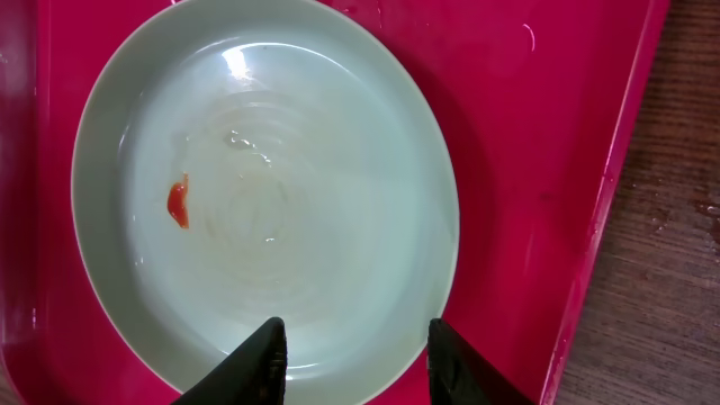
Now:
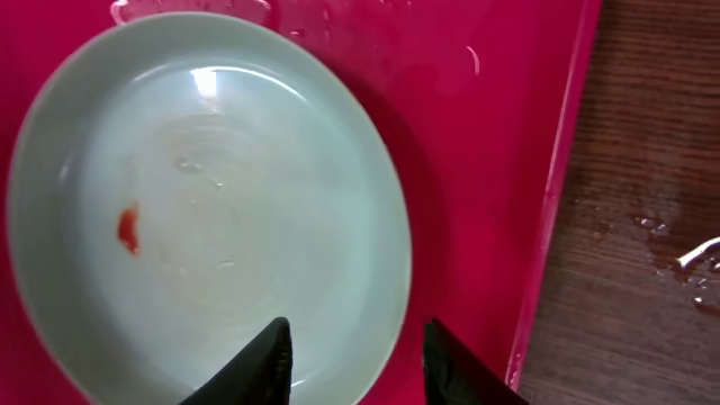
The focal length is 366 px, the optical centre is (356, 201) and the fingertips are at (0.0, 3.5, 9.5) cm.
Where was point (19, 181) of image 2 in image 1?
[83, 153]
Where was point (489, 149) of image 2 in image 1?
[544, 130]
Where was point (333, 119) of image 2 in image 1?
[383, 97]
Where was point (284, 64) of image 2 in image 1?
[335, 40]
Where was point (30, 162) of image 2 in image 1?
[93, 135]
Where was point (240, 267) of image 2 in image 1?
[282, 243]
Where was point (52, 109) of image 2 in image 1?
[111, 86]
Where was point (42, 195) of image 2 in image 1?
[101, 167]
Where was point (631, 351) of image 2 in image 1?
[686, 344]
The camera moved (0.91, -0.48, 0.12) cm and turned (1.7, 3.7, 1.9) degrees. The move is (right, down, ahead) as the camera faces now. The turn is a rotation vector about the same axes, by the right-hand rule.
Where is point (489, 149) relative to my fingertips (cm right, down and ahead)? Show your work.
In image 1: (544, 130)
Lens distortion: small
Corrected for the turn = (544, 130) rotated by (-1.7, -3.7, -1.9) degrees = (512, 138)
Parallax in x = 512 − 489 = 23 px
Pixels from centre = 512 − 356 = 156 px
Depth = (focal length × move right − pixels from centre × move ahead) ÷ parallax = (366 × 0.91 − 156 × 0.12) ÷ 23 = (333.06 − 18.72) ÷ 23 = 314.34 ÷ 23 = 13.7 cm
Right of the camera = (x − centre x) × depth ÷ focal length = (489 − 356) × 13.7 ÷ 366 = 5.0 cm
Down from the camera = (y − centre y) × depth ÷ focal length = (149 − 201) × 13.7 ÷ 366 = -1.9 cm
From the fingertips = (right, down, depth) − fingertips = (5.0, -1.9, 13.7) − (0.0, 3.5, 9.5) = (5.0, -5.4, 4.2) cm
Would the fingertips close on that exact spot? no
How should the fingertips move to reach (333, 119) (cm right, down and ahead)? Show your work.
In image 1: (383, 97)
Lens distortion: small
Corrected for the turn = (383, 97) rotated by (-1.7, -3.7, -1.9) degrees = (356, 108)
Parallax in x = 356 − 333 = 23 px
Pixels from centre = 356 − 356 = 0 px
Depth = (focal length × move right − pixels from centre × move ahead) ÷ parallax = (366 × 0.91 − 0 × 0.12) ÷ 23 = (333.06 − 0) ÷ 23 = 333.06 ÷ 23 = 14.5 cm
Right of the camera = (x − centre x) × depth ÷ focal length = (333 − 356) × 14.5 ÷ 366 = -0.9 cm
Down from the camera = (y − centre y) × depth ÷ focal length = (119 − 201) × 14.5 ÷ 366 = -3.2 cm
From the fingertips = (right, down, depth) − fingertips = (-0.9, -3.2, 14.5) − (0.0, 3.5, 9.5) = (-0.9, -6.7, 5.0) cm
Would the fingertips close on that exact spot? no
